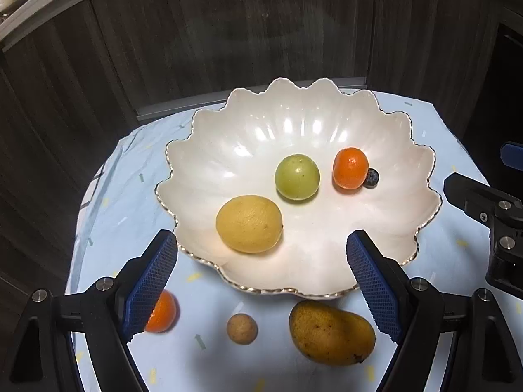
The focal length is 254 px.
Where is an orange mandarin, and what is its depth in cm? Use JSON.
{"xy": [350, 168], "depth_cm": 25.1}
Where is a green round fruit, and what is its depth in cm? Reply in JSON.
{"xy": [296, 176], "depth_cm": 25.1}
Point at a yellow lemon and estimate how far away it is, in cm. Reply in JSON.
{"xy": [249, 224], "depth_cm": 20.6}
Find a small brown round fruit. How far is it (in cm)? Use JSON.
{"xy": [241, 328], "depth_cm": 17.5}
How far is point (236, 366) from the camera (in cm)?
16.5
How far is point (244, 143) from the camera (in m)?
0.33
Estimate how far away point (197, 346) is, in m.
0.18
